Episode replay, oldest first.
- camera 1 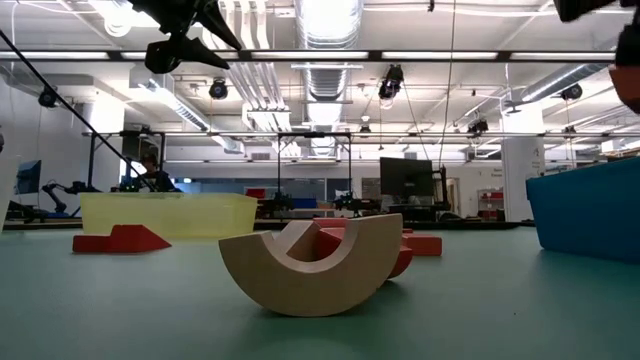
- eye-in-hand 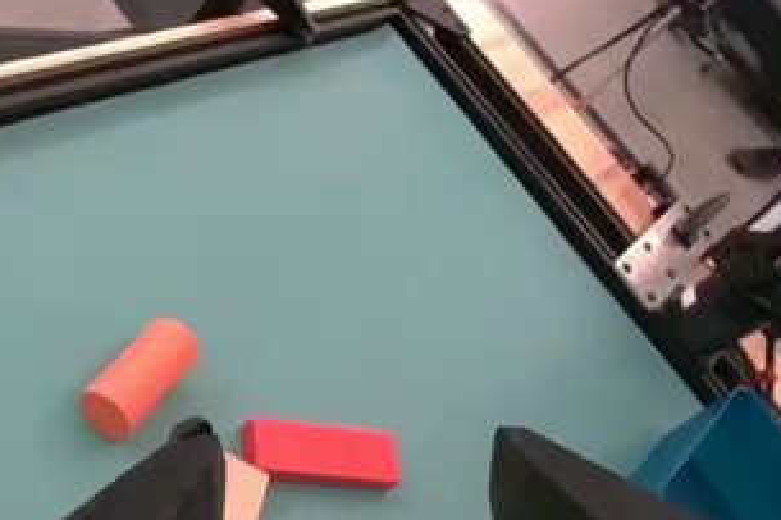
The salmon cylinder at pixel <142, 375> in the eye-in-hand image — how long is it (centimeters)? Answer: It's about 6.9 cm long.
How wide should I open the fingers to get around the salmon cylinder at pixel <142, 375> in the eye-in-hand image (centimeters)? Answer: 3.2 cm wide.
